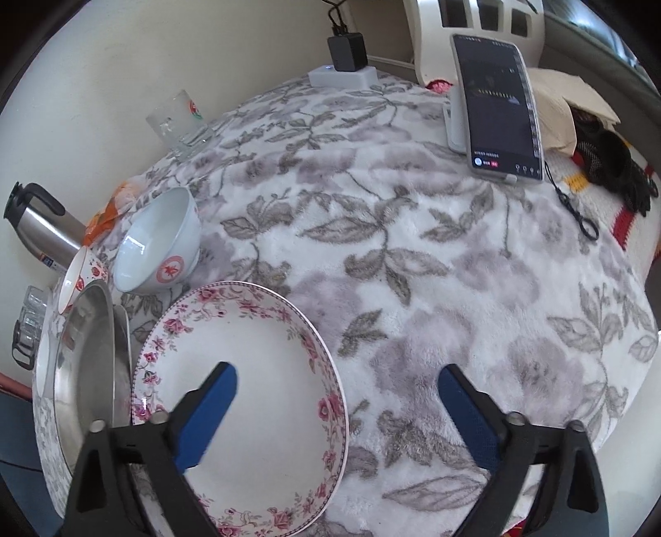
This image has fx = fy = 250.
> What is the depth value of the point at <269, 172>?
~24.2 cm
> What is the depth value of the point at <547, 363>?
~11.5 cm
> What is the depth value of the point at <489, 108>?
~14.6 cm
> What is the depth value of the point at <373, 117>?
~24.9 cm
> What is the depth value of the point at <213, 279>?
~20.4 cm
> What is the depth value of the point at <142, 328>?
~20.7 cm
